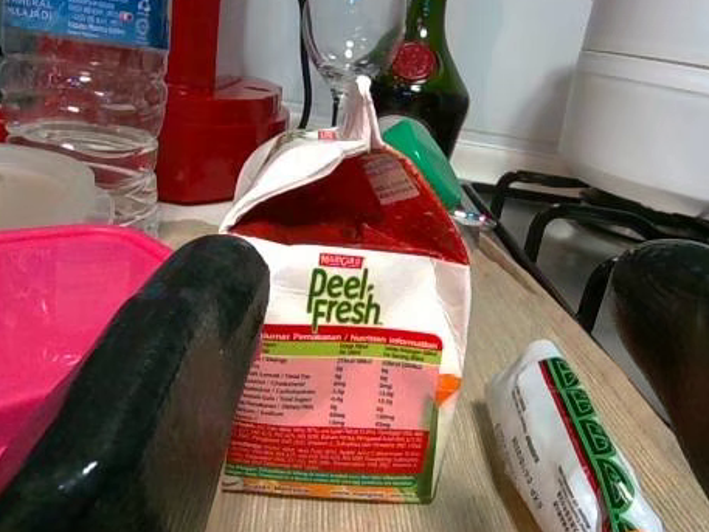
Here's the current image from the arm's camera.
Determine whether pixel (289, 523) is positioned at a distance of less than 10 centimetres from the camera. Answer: No
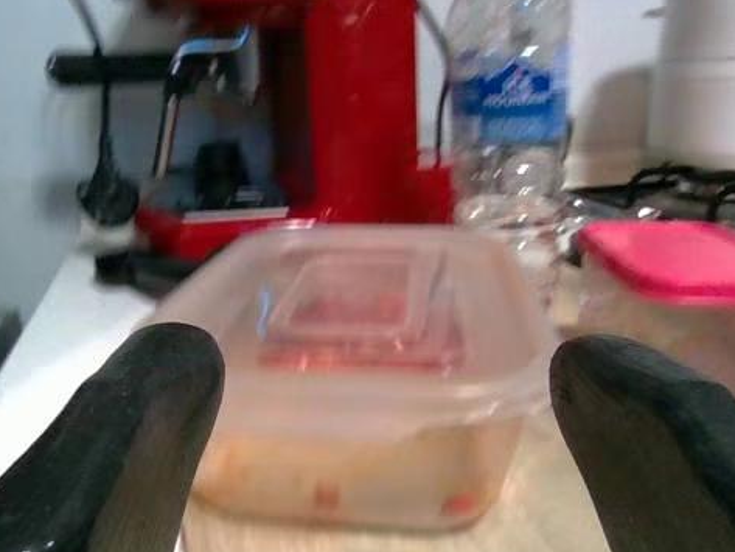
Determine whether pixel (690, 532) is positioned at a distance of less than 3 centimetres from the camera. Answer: No
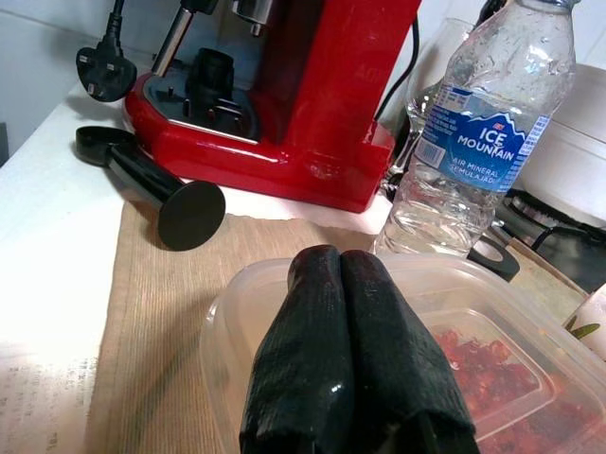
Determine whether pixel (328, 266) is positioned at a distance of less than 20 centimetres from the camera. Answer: Yes
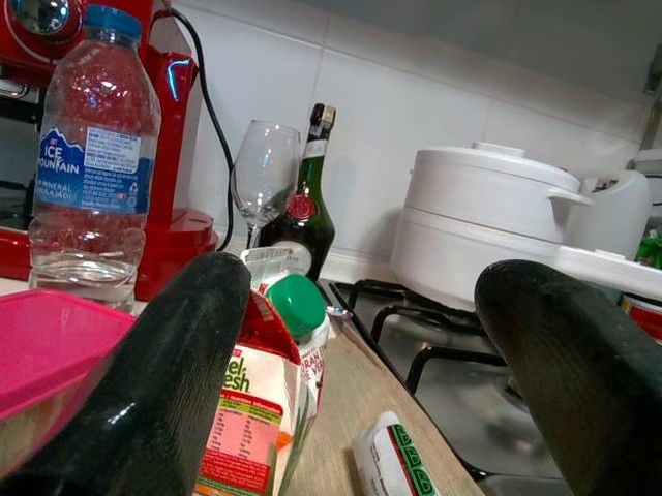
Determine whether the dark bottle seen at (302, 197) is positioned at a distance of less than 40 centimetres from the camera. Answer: No
